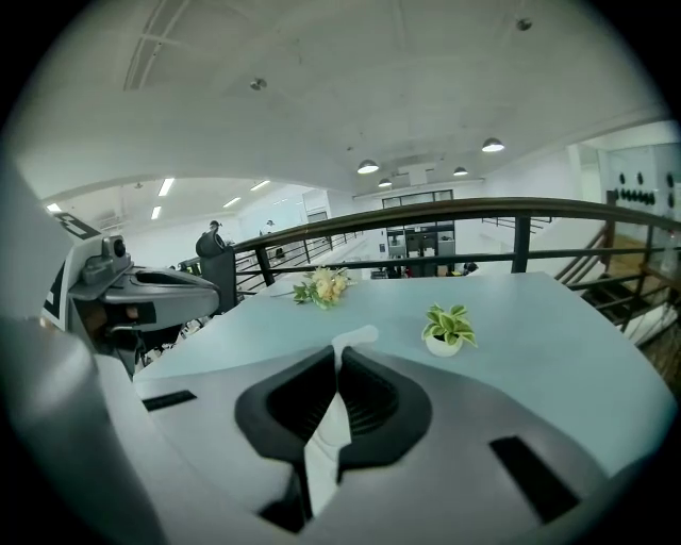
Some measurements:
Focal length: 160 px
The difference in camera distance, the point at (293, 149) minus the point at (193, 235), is -4.3 ft.
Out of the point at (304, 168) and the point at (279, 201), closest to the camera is the point at (304, 168).
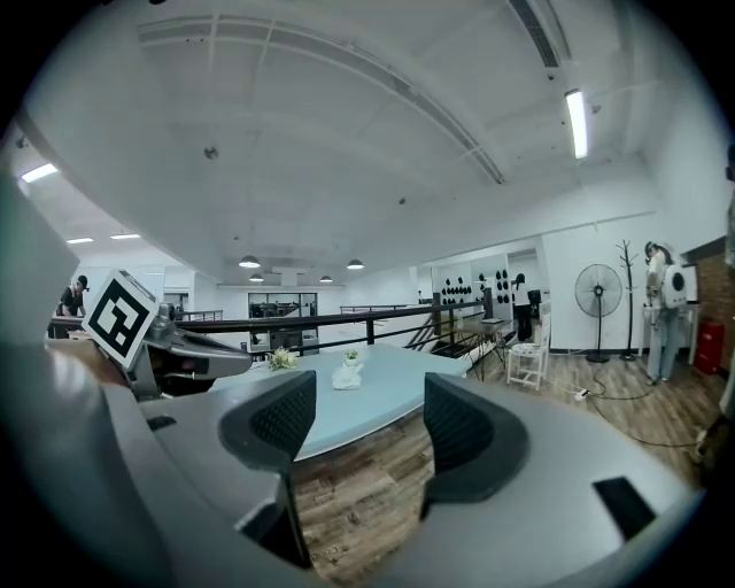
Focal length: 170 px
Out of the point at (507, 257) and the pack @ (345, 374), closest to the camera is the pack @ (345, 374).
